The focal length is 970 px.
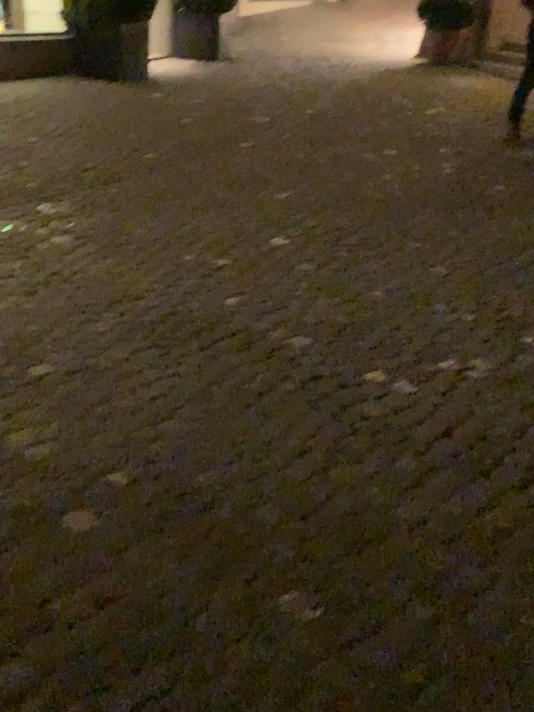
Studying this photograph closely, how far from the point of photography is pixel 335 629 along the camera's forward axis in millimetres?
2097

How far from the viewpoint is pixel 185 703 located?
6.10 ft

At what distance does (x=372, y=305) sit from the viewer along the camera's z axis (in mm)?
4107

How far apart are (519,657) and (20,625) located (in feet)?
3.37

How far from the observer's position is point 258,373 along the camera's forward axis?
11.0 ft

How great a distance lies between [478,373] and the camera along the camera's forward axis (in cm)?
351

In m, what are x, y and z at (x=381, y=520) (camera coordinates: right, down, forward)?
(0.29, 0.42, 2.52)

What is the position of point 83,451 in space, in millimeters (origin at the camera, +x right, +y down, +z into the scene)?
(-510, 266, 2717)

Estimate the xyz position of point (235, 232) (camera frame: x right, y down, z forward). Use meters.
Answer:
(-0.16, -0.61, 4.76)

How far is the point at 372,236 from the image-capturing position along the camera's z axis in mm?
4905

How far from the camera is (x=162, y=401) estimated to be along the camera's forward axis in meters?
3.07

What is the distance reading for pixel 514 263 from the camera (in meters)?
4.82

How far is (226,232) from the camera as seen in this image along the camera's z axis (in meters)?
4.75

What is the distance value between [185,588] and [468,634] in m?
0.62

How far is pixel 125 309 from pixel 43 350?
504 millimetres

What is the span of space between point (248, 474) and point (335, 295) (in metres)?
1.62
